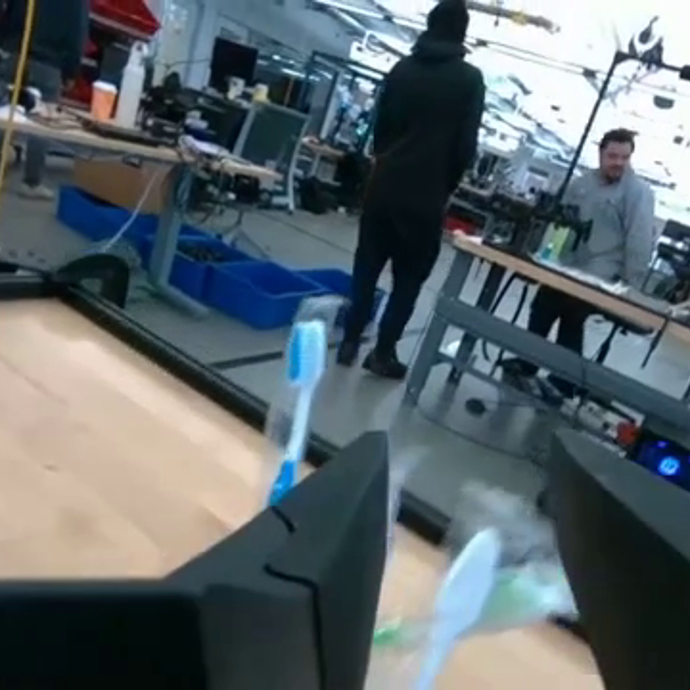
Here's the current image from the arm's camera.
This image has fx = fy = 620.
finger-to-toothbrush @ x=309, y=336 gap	18.3 cm
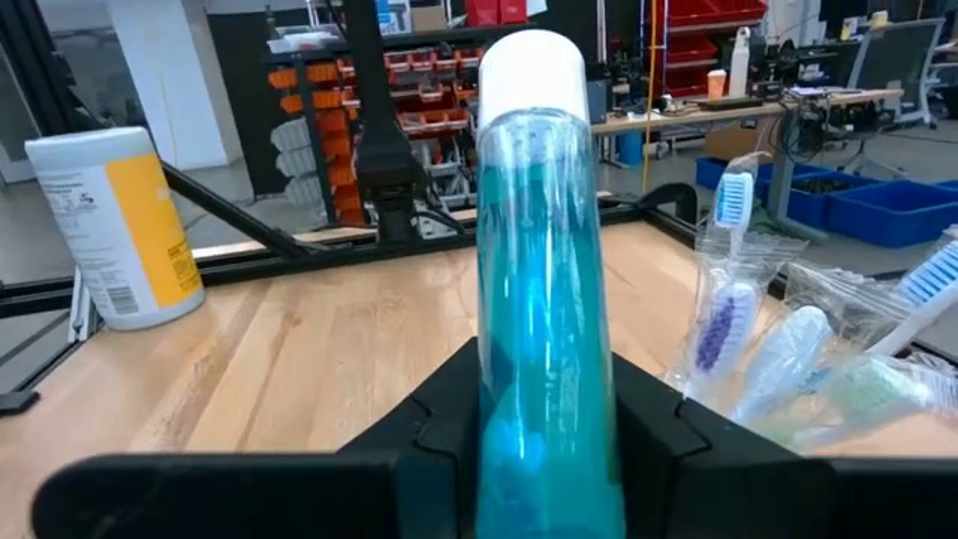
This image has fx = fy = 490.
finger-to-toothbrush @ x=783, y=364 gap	8.4 cm
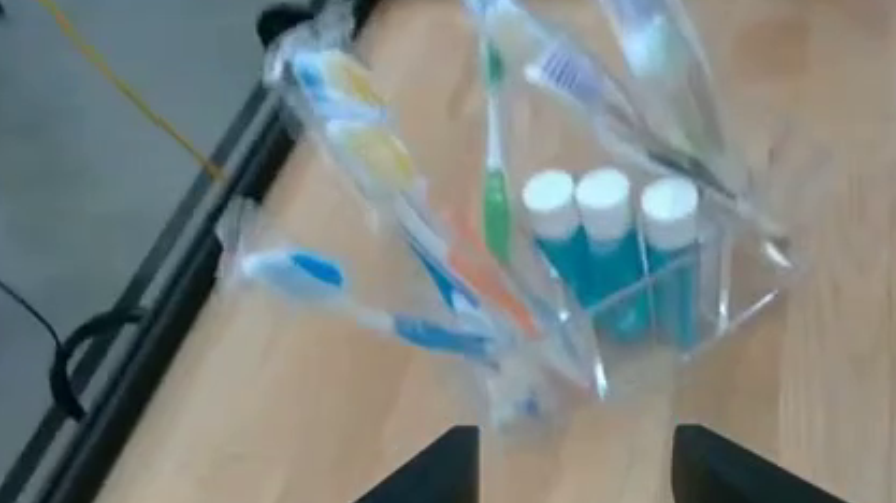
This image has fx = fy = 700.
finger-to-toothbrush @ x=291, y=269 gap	12.1 cm
